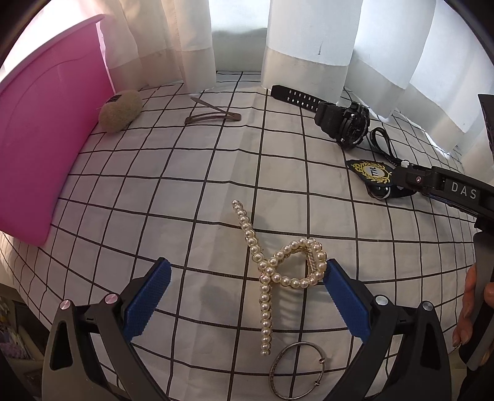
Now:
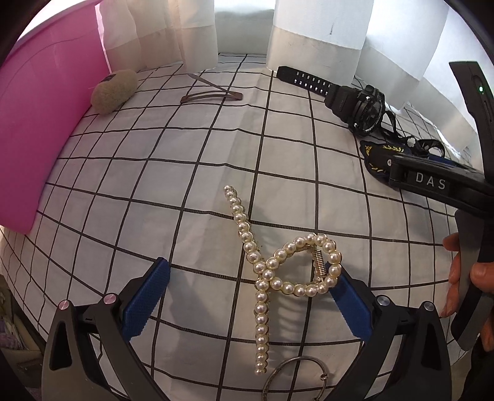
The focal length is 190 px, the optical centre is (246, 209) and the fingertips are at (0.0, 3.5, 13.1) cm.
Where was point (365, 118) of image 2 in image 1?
[351, 133]
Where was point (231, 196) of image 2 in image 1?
[238, 209]
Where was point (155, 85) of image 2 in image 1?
[158, 105]
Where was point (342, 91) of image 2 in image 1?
[329, 110]
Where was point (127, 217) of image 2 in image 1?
[145, 230]
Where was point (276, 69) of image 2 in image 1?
[270, 88]
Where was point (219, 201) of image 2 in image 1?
[226, 213]
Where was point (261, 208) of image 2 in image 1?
[262, 218]
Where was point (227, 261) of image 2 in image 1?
[235, 262]
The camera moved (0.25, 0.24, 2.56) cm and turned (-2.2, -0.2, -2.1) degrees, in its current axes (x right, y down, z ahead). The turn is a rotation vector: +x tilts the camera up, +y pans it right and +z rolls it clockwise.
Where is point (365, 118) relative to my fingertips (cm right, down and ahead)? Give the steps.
Match in image 1: (351, 133)
Lens distortion: too large to triangulate
Estimated depth ≈ 13.6 cm
Right of the camera ≈ 11.0 cm
Down from the camera ≈ -8.4 cm
From the fingertips = (right, down, depth) - fingertips = (11.0, -8.4, 13.6) - (0.0, 3.5, 13.1) = (11.0, -11.9, 0.5) cm
Between the fingers? no
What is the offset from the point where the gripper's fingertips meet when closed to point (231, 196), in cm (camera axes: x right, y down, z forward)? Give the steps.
Match in image 1: (238, 209)
Lens distortion: small
Corrected for the turn = (238, 209) rotated by (2.2, 0.2, 2.1) degrees = (239, 201)
Shift in x = 239 - 231 = 8 px, too small to triangulate
Estimated depth ≈ 12.1 cm
Right of the camera = (x - centre x) * depth / focal length = (231 - 246) * 12.1 / 190 = -1.0 cm
Down from the camera = (y - centre y) * depth / focal length = (196 - 209) * 12.1 / 190 = -0.8 cm
From the fingertips = (right, down, depth) - fingertips = (-1.0, -0.8, 12.1) - (0.0, 3.5, 13.1) = (-1.0, -4.3, -1.0) cm
Between the fingers? no
